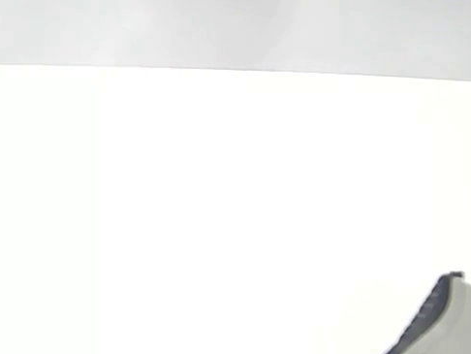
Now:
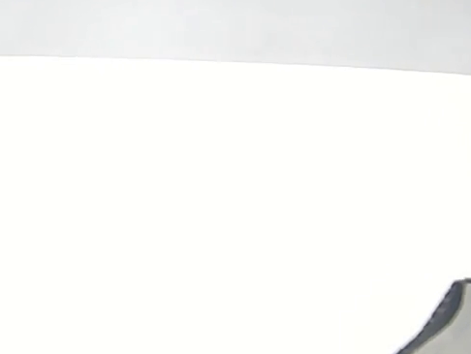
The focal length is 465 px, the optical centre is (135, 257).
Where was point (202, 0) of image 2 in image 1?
[186, 4]
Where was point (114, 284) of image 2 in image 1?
[100, 285]
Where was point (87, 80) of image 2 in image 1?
[72, 83]
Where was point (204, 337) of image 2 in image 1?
[190, 336]
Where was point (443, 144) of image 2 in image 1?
[421, 143]
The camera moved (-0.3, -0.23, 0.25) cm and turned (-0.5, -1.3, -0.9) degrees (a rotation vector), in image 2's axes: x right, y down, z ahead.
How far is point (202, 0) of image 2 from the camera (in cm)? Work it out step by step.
Match in image 1: (186, 4)
Lens distortion: too large to triangulate
Depth by eye ≈ 137.4 cm
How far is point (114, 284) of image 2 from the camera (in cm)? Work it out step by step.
Match in image 1: (100, 285)
Lens distortion: small
Without the rotation = (100, 285) rotated by (0.5, 1.3, 0.9) degrees = (110, 280)
Disparity in x = 110 - 114 = -4 px, too small to triangulate
Depth by eye ≈ 32.3 cm
